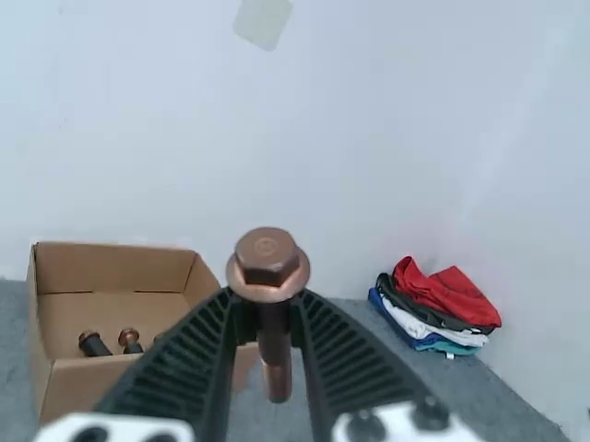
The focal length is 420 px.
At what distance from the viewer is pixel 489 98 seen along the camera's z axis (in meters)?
0.72

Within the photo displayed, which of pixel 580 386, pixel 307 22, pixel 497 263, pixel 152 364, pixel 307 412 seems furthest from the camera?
pixel 497 263

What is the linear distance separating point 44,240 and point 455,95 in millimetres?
623

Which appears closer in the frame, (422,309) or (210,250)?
(210,250)

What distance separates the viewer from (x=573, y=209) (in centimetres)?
64.8

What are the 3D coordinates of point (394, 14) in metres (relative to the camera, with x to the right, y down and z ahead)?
(0.135, -0.280, 0.565)

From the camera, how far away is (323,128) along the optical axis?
1.948 ft

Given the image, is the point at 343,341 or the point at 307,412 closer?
the point at 343,341

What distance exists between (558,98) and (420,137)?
23.9cm

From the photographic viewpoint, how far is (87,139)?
0.46 m

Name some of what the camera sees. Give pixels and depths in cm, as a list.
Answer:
- plain white wall [414, 139]: 68.2 cm

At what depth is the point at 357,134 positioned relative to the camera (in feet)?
2.05

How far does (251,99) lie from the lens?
1.731 feet

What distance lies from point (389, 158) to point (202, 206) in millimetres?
312

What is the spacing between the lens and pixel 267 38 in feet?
1.65

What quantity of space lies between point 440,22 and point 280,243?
60.9cm

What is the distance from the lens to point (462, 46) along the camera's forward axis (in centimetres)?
64.2

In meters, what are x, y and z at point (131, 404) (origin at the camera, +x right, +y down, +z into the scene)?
(-0.032, 0.036, 0.081)
